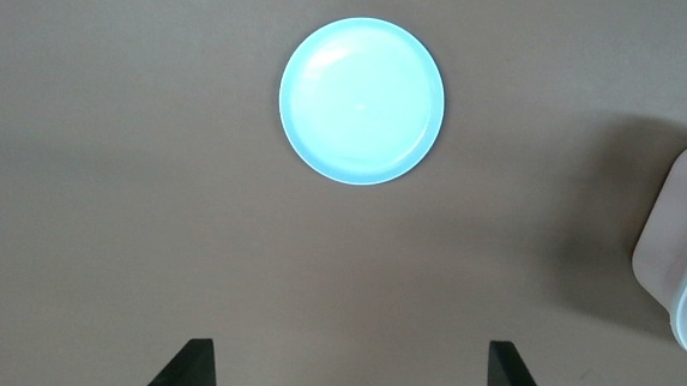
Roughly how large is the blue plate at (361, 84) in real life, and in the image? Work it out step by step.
Actual size ≈ 18.5 cm
Edges: (361, 18), (361, 184)
Apparent size = 184 − 18 = 166 px
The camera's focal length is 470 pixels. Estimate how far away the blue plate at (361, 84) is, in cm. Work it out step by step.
Distance from the camera = focal length × actual size ÷ apparent size = 470 × 18.5 ÷ 166 = 52.4 cm
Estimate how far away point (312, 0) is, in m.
0.52
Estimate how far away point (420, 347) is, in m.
0.61
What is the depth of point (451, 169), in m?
0.56
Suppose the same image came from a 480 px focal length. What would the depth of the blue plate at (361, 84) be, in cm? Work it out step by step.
Distance from the camera = focal length × actual size ÷ apparent size = 480 × 18.5 ÷ 166 = 53.5 cm
